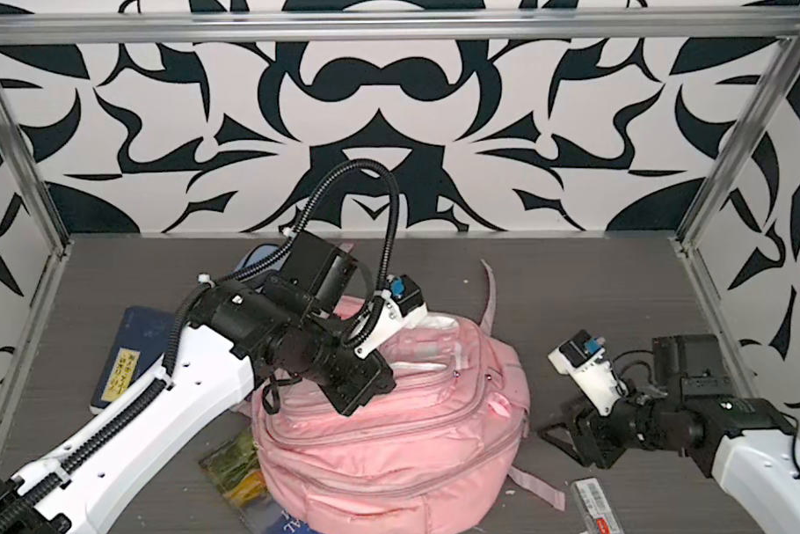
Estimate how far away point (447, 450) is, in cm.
75.3
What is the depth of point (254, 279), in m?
0.618
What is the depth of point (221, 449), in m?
0.947
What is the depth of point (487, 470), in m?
0.811
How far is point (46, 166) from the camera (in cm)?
116.4
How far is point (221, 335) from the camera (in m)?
0.528
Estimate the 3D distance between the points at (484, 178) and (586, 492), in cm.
56.8
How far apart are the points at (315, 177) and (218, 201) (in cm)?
19.1
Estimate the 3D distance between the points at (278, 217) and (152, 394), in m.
0.819
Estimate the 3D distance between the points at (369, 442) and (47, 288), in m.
0.776
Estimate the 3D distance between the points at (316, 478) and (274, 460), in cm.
6.4
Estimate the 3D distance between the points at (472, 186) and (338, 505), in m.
0.686
